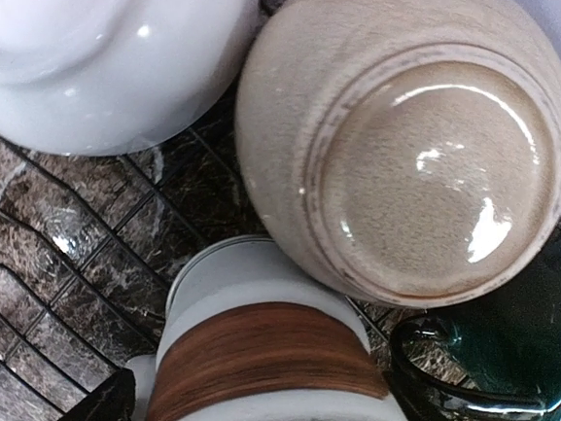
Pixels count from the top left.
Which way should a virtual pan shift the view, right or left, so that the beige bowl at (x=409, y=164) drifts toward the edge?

left

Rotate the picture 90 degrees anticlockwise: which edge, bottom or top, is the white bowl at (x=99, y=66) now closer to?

bottom

